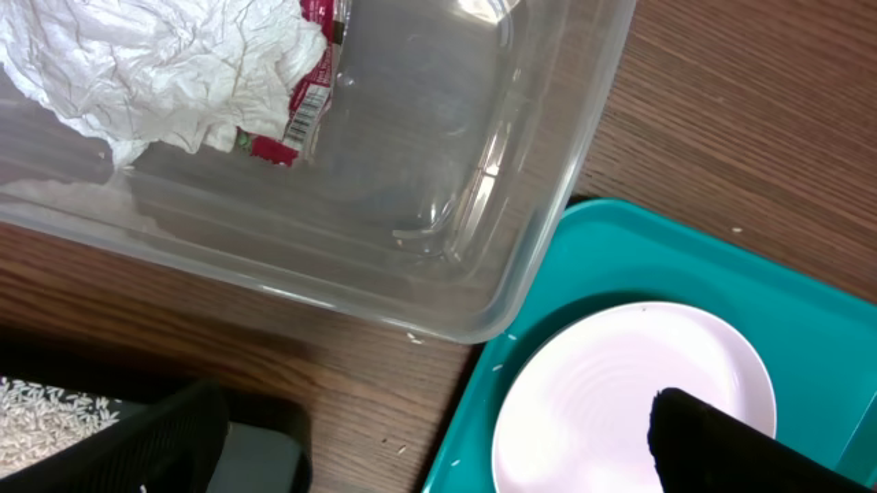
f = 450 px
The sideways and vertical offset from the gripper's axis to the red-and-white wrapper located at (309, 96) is 6.2 centimetres left and 4.4 centimetres up.
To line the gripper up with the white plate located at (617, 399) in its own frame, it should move 11.7 centimetres right and 14.7 centimetres down.
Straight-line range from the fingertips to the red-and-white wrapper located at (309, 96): 16.7 centimetres.
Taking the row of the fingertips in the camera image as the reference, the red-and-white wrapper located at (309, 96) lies above it.
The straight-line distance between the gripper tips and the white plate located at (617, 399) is 23.9 centimetres.
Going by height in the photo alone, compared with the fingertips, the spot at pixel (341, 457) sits lower.
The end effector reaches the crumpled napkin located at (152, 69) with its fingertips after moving 12.5 centimetres left, 5.8 centimetres up and 13.6 centimetres forward.
